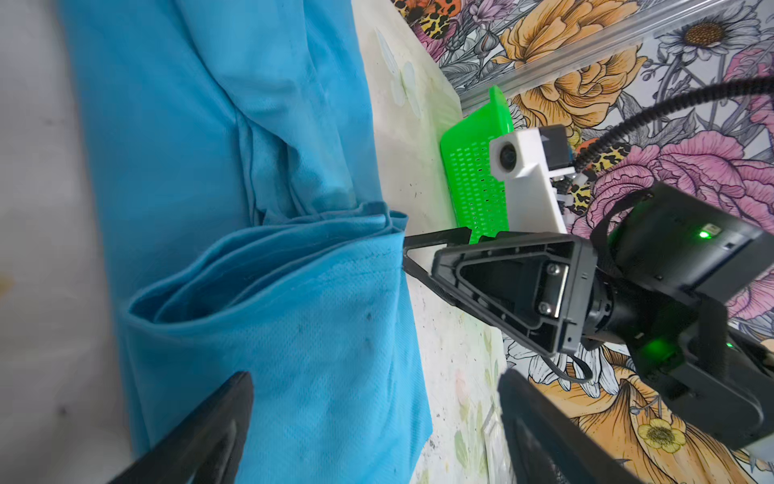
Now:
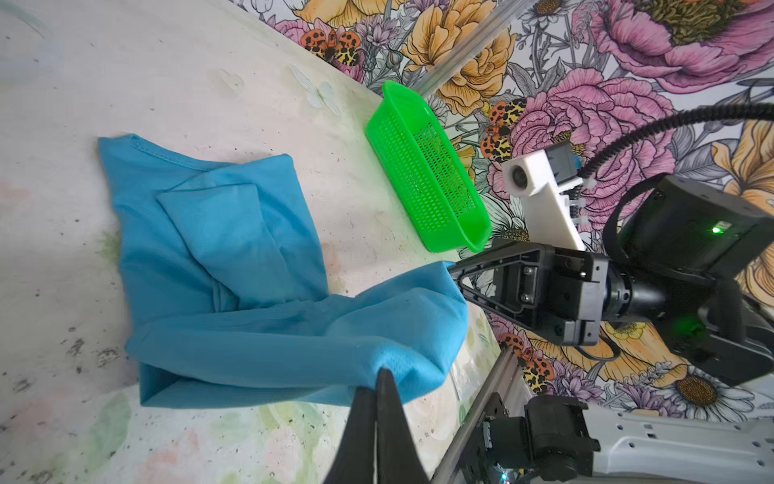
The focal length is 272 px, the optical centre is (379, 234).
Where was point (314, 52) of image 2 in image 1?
[398, 9]
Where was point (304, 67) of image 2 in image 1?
[390, 36]
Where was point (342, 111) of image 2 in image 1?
[422, 110]
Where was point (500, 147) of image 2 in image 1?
[577, 192]
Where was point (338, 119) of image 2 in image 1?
[417, 126]
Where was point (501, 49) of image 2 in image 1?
[618, 71]
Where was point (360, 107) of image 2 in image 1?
[435, 104]
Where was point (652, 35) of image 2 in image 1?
out of view
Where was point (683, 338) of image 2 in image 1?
moved
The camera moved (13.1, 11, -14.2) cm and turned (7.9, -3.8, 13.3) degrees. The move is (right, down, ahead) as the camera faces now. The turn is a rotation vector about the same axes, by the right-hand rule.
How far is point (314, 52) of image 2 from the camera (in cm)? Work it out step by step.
Match in image 1: (398, 9)
Lens distortion: small, but non-square pixels can throw off triangulation
Depth by eye: about 60.4 cm
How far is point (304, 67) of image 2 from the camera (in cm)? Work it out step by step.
Match in image 1: (390, 36)
Lens distortion: small, but non-square pixels can throw off triangulation
Depth by eye: about 52.3 cm
